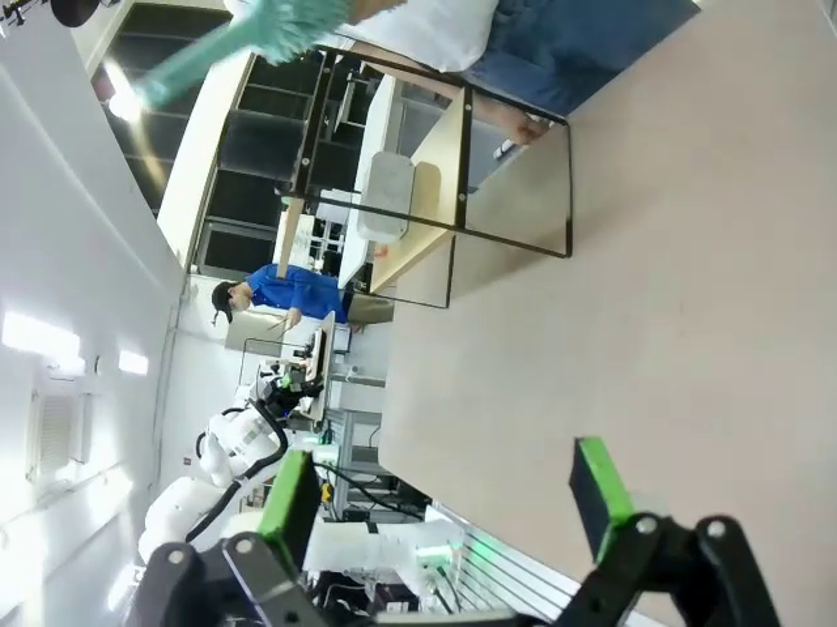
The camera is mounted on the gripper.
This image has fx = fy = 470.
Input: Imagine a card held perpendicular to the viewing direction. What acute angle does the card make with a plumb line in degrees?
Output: 17
